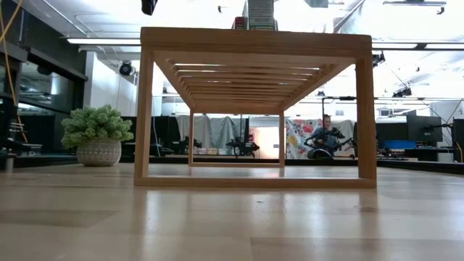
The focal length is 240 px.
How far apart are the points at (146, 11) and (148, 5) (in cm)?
1.5
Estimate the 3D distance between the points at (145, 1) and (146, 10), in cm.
1.9
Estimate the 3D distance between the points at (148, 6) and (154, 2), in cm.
3.2
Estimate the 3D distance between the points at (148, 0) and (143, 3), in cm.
1.5
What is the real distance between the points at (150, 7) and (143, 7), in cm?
1.4
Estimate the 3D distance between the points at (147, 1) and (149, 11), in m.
0.02
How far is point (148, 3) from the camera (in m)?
0.43
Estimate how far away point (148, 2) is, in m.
0.43
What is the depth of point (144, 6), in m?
0.44
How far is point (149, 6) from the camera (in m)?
0.44
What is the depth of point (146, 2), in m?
0.43
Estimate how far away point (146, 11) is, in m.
0.45
